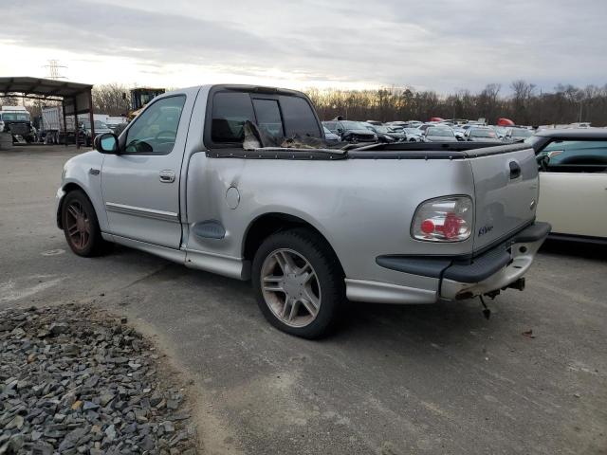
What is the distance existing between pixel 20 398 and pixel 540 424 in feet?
9.73

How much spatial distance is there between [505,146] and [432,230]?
119cm

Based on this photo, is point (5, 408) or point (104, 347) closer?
point (5, 408)

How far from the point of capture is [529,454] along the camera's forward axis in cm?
254

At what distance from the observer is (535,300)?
480 centimetres

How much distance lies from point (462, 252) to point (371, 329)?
50.8 inches

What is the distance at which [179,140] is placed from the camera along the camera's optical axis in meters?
4.51

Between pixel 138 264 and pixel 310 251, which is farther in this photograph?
pixel 138 264

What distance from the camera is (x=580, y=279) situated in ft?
18.0

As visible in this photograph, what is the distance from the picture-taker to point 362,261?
3.29 metres

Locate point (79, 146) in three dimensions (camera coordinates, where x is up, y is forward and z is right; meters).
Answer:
(5.33, 32.75, -14.74)

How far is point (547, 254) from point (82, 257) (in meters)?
5.91

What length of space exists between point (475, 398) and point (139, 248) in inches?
140

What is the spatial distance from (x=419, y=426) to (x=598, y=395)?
1237 millimetres

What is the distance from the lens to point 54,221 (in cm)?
850

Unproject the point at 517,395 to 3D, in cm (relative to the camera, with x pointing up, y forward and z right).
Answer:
(-104, 309, 132)

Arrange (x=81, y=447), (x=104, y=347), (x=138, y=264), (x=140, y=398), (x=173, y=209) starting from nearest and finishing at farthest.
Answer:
(x=81, y=447) → (x=140, y=398) → (x=104, y=347) → (x=173, y=209) → (x=138, y=264)

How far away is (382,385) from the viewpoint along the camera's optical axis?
3.20 m

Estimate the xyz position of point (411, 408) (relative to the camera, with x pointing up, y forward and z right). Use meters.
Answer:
(-1.07, 2.95, 0.64)

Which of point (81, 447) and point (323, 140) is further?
point (323, 140)

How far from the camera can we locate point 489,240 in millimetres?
3311

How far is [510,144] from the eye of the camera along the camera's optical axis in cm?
399

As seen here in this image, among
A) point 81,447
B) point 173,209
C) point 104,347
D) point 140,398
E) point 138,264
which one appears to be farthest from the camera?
point 138,264
